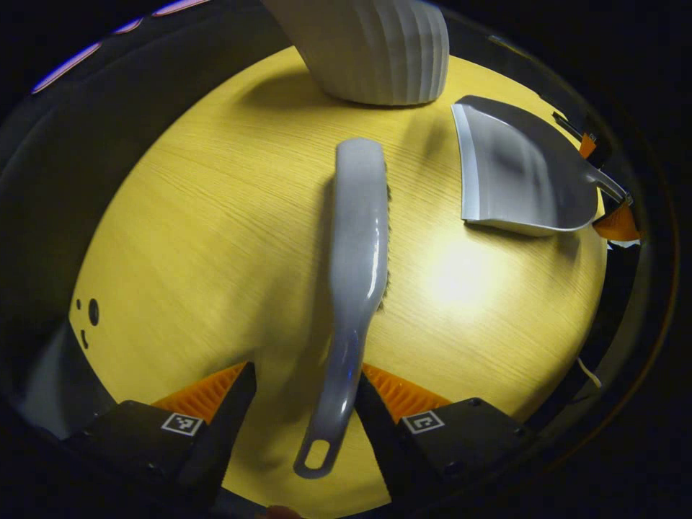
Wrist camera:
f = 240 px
1. Which one is more in the foreground, the yellow wooden table seen at (200, 238) or the point at (215, 119)?
(1) the yellow wooden table seen at (200, 238)
(2) the point at (215, 119)
1
2. Tell me how much more distant the point at (409, 374) is than the point at (347, 406).
(1) 1.0 in
(2) 1.9 in
(3) 0.5 in
2
3. Quick one: the point at (151, 193) or the point at (310, 313), which is farther out from the camera?
(1) the point at (310, 313)
(2) the point at (151, 193)
2
